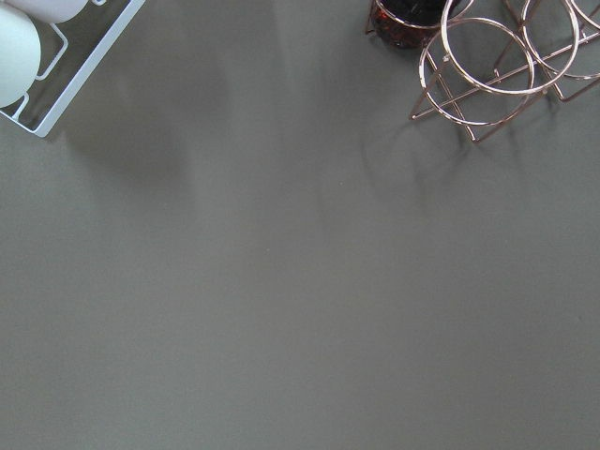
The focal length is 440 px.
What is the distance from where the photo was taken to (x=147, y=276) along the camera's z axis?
37.9cm

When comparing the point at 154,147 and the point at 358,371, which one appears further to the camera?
the point at 154,147

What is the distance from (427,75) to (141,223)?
0.949ft

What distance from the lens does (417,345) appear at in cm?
36.9

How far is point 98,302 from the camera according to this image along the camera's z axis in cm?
37.7

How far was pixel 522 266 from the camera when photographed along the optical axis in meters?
0.375

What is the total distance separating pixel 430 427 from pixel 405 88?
293mm

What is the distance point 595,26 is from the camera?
10.96 inches

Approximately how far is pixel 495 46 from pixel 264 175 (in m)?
0.242

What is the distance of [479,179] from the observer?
384 mm

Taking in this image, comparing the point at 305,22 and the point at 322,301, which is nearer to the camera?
the point at 322,301

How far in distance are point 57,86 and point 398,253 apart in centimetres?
34.2

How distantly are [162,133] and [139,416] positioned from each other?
0.246 metres

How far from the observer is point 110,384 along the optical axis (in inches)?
14.55

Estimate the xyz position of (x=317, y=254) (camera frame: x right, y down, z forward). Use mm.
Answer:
(15, 24, 379)

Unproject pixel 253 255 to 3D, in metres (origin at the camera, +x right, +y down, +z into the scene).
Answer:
(-0.041, 0.024, 0.380)

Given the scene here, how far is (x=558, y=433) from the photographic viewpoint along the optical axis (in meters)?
0.359

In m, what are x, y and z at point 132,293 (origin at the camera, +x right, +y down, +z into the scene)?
(-0.145, 0.058, 0.378)

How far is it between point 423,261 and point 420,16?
0.650 feet

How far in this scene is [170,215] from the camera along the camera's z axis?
385 mm

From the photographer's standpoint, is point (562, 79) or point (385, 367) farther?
point (562, 79)
